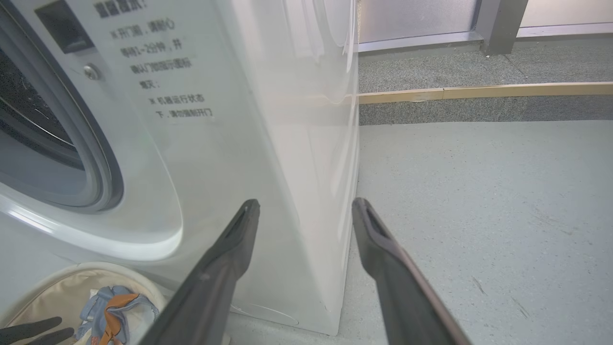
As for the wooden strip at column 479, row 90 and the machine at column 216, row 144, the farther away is the wooden strip.
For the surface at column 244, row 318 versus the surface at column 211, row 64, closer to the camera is the surface at column 211, row 64.
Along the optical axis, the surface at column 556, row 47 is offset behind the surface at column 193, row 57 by 23.5 inches.
